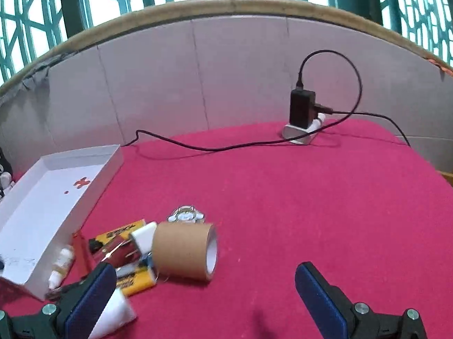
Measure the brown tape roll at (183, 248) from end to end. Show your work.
Actual span ≈ 4.8 cm
Edge pixels: (181, 277), (188, 222)
Span in pixels = sqrt((188 - 181)^2 + (277 - 222)^2) = 55 px
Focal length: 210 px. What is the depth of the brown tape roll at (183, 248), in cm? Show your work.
Depth = focal length * actual span / span in pixels = 210 * 4.8 / 55 = 18.3 cm
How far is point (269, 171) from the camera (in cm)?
30.8
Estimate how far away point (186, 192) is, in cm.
29.8
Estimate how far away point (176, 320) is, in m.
0.164
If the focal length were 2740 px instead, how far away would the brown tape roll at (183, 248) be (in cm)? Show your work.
Depth = focal length * actual span / span in pixels = 2740 * 4.8 / 55 = 239.1 cm
